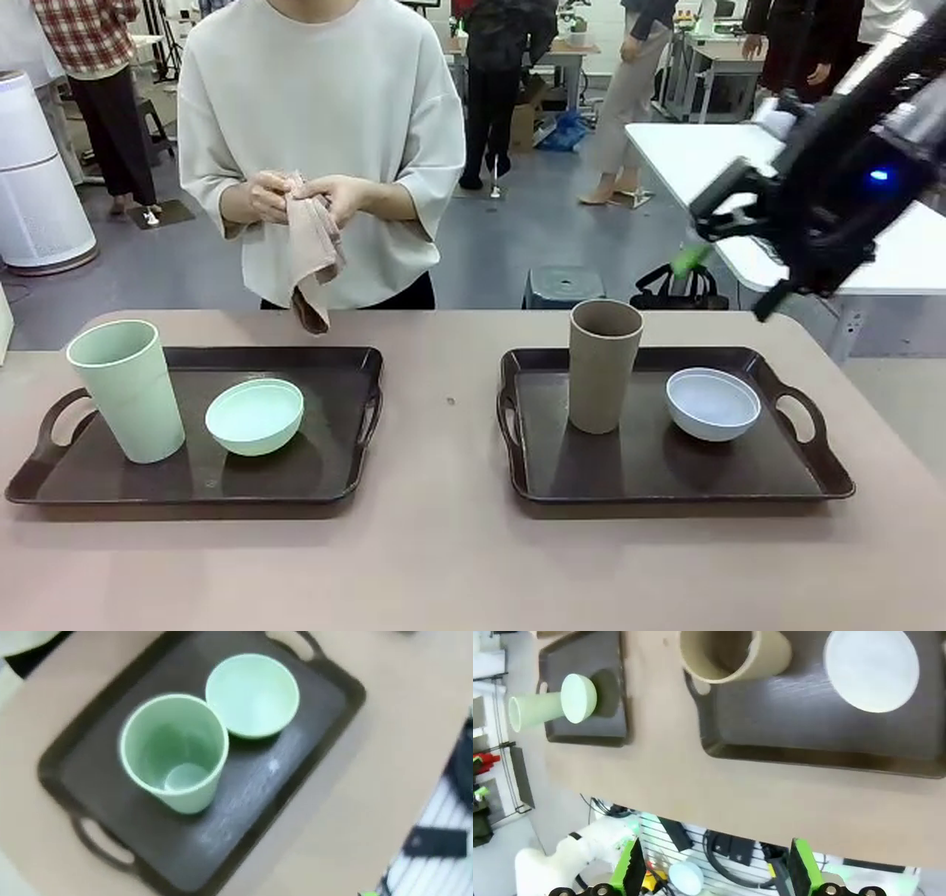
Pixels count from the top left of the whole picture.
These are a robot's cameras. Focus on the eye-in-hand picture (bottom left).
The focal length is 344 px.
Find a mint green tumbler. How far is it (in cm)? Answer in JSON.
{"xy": [175, 753], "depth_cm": 39.1}
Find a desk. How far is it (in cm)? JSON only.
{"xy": [310, 839], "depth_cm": 42.5}
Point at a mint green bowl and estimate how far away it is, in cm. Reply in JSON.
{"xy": [252, 695], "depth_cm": 41.2}
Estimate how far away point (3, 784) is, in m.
0.412
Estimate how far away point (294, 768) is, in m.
0.441
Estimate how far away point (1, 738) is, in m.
0.428
